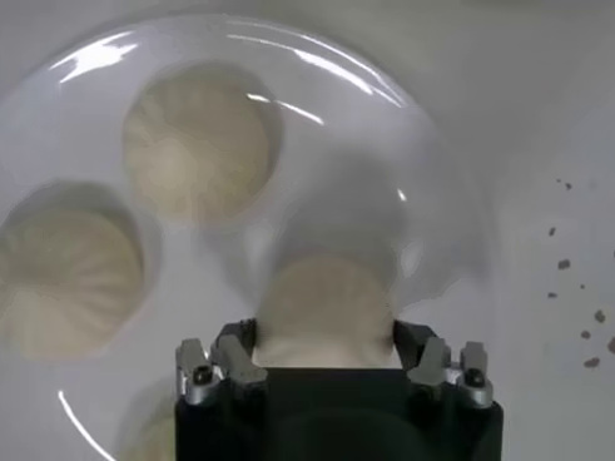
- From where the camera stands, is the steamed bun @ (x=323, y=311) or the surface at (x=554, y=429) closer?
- The steamed bun @ (x=323, y=311).
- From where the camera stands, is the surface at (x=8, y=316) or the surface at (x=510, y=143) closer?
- The surface at (x=8, y=316).
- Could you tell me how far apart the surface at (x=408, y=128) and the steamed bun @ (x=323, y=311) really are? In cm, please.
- Around 11.5 centimetres.
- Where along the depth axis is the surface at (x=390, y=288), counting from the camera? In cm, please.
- Around 25.0 centimetres.
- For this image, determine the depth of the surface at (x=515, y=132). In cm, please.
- Around 26.4 centimetres.
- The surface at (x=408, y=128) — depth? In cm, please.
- Around 23.7 centimetres.
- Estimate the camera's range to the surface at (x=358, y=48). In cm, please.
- Around 25.7 centimetres.
